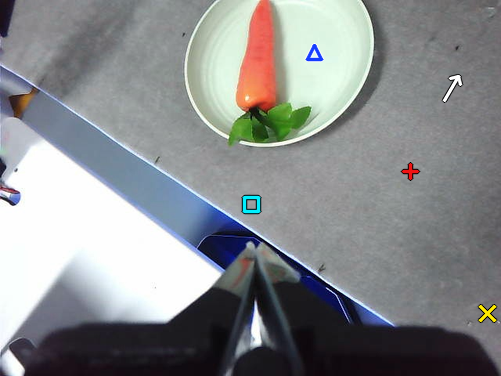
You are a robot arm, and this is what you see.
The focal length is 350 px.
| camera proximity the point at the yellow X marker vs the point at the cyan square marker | The point at the yellow X marker. |
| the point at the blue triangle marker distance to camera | 0.380 m. |
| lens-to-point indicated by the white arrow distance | 0.335 m. |
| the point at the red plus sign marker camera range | 0.330 m. |
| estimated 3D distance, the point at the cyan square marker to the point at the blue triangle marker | 0.176 m. |
